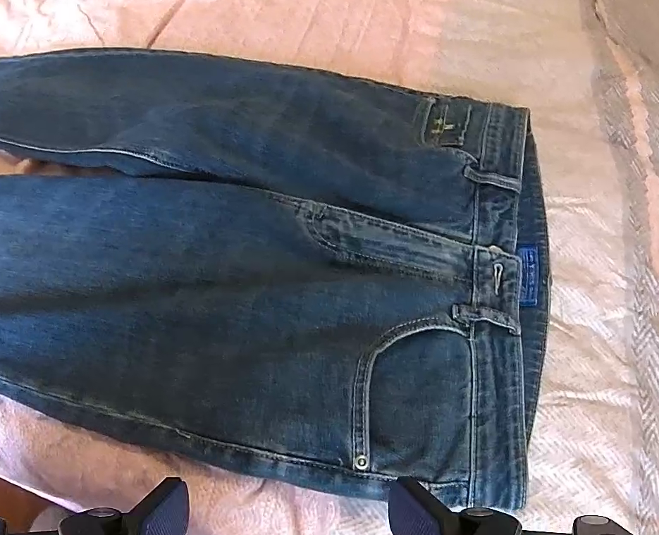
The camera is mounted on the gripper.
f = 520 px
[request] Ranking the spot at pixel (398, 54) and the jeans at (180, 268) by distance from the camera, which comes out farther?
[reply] spot at pixel (398, 54)
